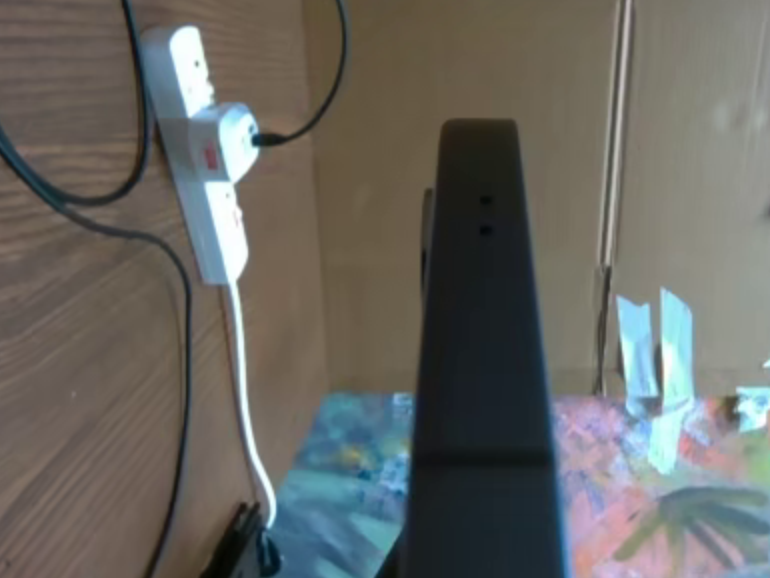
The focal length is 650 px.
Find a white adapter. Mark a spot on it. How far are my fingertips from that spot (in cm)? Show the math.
Where the fingertips would meet: pixel (476, 549), depth ≈ 9.5 cm
White adapter: pixel (207, 131), depth ≈ 47.3 cm
Ahead = object depth − fingertip depth = 47.3 − 9.5 = 37.8 cm
Right of the fingertips ≈ -20.1 cm
Down from the fingertips ≈ -17.2 cm
Distance = √(ahead² + right² + down²) = √(37.8² + (-20.1)² + (-17.2)²) = 46.1 cm
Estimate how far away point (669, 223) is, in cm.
100.1
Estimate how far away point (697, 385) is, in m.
1.103
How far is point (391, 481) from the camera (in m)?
1.159
